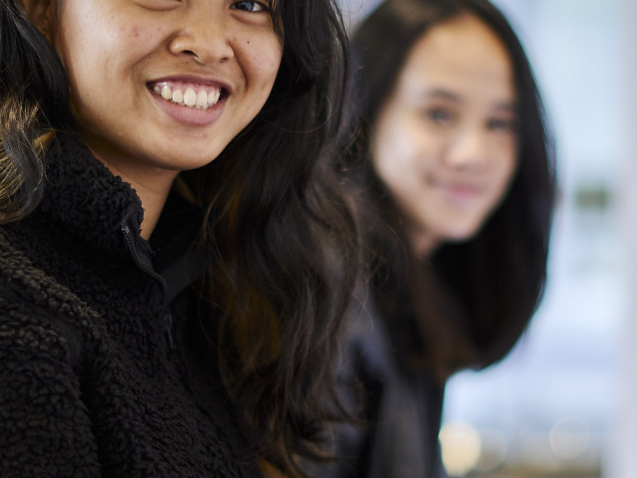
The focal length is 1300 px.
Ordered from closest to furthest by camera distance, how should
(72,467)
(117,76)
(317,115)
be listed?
(72,467)
(117,76)
(317,115)

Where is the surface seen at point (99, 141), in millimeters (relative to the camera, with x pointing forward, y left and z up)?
(1220, 204, 91)

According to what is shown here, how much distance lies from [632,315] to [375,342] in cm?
115

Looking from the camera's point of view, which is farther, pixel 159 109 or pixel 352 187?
pixel 352 187

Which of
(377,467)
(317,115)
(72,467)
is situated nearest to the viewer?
(72,467)

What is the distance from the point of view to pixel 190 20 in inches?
46.2

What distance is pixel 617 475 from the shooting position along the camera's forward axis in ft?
9.93

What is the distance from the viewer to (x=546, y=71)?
19.0ft

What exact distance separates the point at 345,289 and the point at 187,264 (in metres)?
0.24

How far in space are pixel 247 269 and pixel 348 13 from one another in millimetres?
401

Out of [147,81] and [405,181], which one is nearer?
[147,81]

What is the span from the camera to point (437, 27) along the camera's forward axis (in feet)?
6.84

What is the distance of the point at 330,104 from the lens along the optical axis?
1409 millimetres

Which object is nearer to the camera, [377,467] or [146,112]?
[146,112]

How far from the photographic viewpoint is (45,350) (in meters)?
0.94

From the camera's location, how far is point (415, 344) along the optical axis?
205 centimetres

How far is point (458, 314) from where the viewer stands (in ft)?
7.04

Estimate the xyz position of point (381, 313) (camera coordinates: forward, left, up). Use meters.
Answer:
(2.01, -0.10, -0.12)

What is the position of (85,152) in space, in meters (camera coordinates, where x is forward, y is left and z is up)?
(1.10, 0.20, 0.07)

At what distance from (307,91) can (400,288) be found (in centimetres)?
71

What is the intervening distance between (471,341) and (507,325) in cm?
7

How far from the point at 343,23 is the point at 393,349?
0.73 meters

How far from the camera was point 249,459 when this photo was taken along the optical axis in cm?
127
